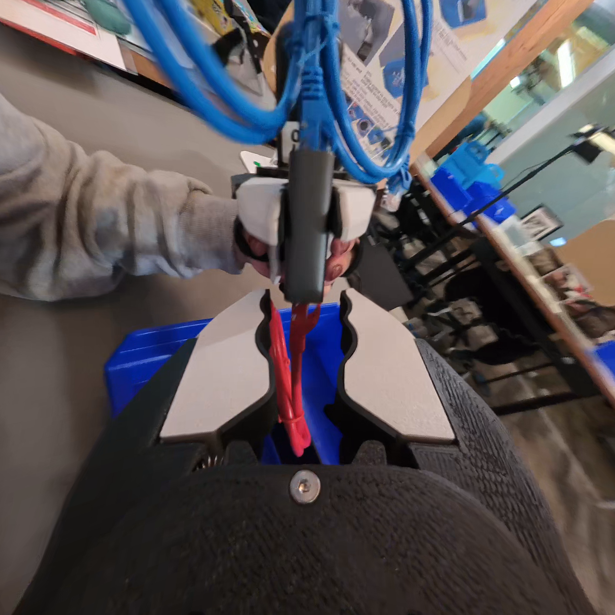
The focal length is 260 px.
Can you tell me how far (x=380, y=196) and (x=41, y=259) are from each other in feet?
1.166

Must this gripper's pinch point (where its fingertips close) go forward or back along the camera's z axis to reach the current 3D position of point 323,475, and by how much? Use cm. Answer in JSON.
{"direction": "back", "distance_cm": 9.3}

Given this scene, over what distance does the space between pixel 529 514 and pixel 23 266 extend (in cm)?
34.0

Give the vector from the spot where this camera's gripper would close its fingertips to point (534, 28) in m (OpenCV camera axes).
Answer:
(1.695, -2.071, 1.779)

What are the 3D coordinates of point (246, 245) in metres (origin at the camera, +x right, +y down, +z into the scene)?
(-0.038, -0.039, 0.161)

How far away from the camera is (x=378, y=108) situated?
1.567ft

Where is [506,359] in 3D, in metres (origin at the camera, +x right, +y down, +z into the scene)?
(1.417, 0.373, 1.836)

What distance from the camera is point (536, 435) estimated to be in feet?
8.536

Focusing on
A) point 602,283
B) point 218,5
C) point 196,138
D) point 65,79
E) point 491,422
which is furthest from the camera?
point 602,283

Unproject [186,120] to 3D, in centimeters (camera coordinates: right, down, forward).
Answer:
(-25.3, -39.1, 53.9)

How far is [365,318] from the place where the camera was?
10.3 centimetres

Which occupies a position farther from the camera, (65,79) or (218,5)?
(218,5)

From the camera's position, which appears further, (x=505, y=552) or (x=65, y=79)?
(x=65, y=79)

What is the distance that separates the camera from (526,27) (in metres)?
1.951

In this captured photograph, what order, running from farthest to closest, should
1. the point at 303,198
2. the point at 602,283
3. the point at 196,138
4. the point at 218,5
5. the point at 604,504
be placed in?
1. the point at 604,504
2. the point at 602,283
3. the point at 218,5
4. the point at 196,138
5. the point at 303,198

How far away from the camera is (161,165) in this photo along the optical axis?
0.434 m

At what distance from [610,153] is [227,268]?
67.43 inches

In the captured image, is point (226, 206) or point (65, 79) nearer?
point (226, 206)

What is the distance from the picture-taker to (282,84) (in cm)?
17.6

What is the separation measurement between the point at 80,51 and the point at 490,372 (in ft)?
11.297

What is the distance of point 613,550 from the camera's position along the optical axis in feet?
7.677

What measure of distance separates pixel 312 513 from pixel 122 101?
661 millimetres

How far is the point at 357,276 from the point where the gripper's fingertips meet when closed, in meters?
0.584

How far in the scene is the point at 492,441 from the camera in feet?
0.201

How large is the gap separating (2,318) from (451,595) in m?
0.353

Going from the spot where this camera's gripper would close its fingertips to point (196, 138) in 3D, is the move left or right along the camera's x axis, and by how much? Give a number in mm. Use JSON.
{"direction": "left", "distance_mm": 227}

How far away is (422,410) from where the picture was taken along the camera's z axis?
6.8 centimetres
